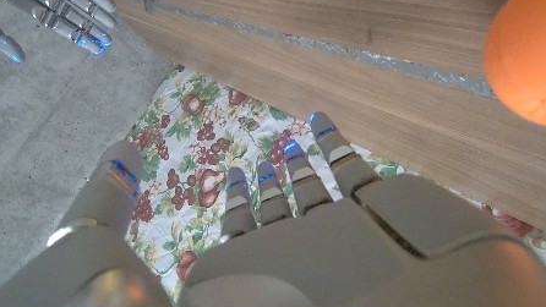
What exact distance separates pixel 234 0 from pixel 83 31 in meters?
0.18

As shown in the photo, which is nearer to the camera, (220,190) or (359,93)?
(359,93)

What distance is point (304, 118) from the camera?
58.4 cm

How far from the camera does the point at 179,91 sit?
2.746 feet

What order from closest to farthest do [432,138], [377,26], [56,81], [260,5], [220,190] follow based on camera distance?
1. [377,26]
2. [260,5]
3. [432,138]
4. [220,190]
5. [56,81]

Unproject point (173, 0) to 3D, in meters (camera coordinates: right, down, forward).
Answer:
(-0.172, -0.241, 0.465)

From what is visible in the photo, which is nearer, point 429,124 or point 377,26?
point 377,26

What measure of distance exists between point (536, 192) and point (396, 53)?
23.2 centimetres

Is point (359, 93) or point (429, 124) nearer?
point (429, 124)

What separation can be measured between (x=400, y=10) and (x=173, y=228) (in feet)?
2.02

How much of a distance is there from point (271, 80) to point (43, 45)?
1.956ft

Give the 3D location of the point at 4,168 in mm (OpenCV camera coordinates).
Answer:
(-701, 35, 698)

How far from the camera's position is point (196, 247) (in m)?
0.60

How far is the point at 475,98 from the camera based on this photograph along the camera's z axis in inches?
9.91

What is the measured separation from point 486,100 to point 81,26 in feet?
1.43

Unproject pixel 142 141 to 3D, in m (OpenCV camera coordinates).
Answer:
(-0.401, -0.035, 0.831)

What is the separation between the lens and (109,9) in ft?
1.04

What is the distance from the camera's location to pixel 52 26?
1.011 ft

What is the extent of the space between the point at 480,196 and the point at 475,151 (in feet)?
0.41

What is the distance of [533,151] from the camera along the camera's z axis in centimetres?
26.7

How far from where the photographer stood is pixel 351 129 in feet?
1.58

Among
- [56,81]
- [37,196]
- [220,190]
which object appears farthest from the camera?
[37,196]

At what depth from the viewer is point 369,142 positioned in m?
0.49
